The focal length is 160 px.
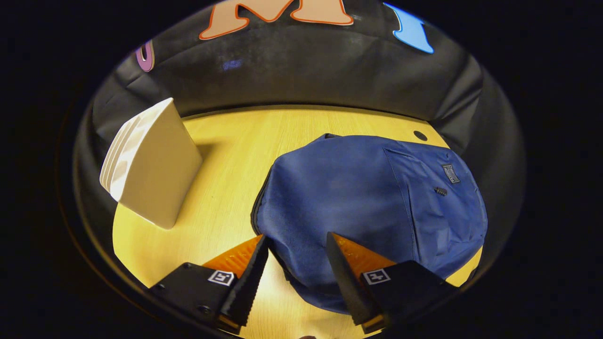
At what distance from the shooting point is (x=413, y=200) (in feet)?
0.560

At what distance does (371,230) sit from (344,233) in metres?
0.034

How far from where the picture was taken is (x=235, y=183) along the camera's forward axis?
23.4 centimetres

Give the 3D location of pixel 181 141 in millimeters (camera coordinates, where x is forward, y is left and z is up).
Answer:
(183, 198, 60)

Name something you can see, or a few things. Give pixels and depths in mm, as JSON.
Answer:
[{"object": "counter", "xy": [226, 156], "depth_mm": 279}]

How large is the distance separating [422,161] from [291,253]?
0.274m

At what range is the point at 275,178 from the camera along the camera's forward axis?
18.9cm

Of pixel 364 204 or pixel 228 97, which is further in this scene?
pixel 228 97

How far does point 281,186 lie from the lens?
0.183m

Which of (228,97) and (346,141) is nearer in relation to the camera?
(346,141)

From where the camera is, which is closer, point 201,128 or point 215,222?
point 215,222

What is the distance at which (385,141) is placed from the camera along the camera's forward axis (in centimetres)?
24.7

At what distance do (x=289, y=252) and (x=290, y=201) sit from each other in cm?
6.6

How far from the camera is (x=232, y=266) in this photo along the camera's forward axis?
0.076 metres

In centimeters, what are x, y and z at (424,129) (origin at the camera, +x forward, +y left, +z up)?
(41.2, -47.2, 19.2)

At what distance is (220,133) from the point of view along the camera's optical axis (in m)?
0.337

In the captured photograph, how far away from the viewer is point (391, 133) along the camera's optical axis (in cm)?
36.3

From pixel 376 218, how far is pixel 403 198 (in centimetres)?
6.0
